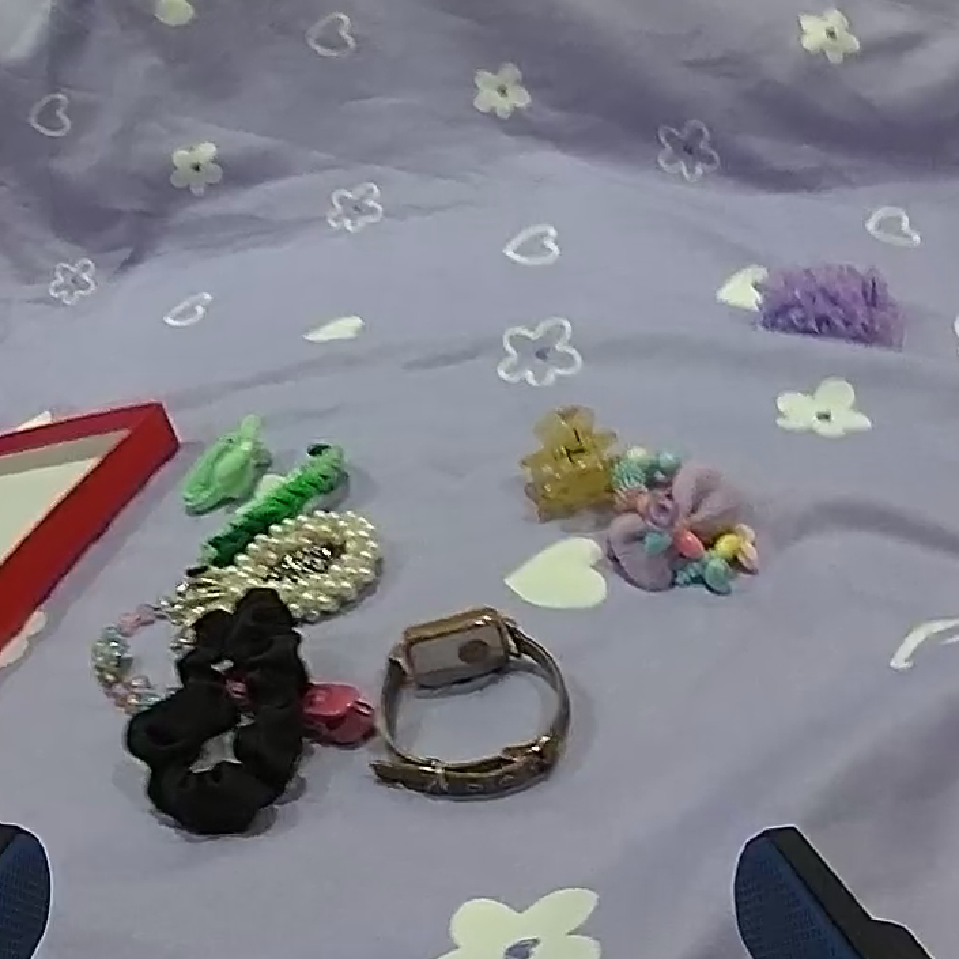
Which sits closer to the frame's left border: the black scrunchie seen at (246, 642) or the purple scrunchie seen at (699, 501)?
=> the black scrunchie
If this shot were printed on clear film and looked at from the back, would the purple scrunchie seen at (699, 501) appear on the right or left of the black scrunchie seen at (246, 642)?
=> left
